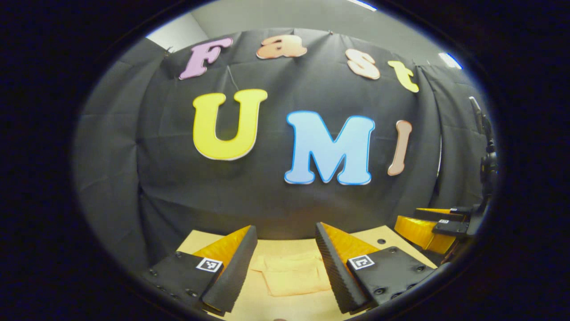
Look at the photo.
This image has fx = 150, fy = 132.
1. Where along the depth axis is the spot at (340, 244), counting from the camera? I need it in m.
About 0.092 metres.
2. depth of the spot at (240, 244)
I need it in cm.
About 9.9 centimetres.
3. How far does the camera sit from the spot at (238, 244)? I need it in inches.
About 3.9 inches.
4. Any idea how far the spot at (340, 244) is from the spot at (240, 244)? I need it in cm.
About 8.4 centimetres.
